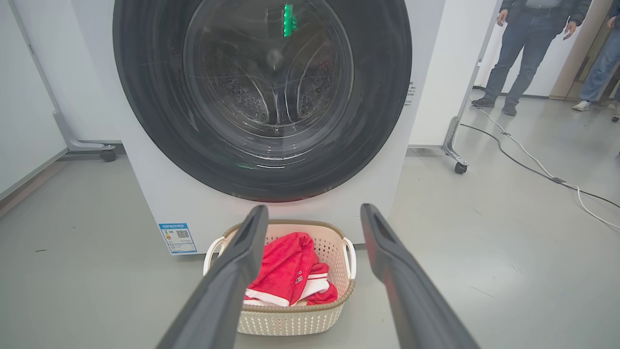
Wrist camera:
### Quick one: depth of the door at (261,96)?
The camera is 43.8 cm from the door at (261,96).

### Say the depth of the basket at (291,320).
About 39.7 cm from the camera.

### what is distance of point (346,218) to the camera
Maybe 57.4 cm.

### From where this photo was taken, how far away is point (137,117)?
37.8 cm or so.

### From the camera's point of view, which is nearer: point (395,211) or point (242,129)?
Should be point (242,129).

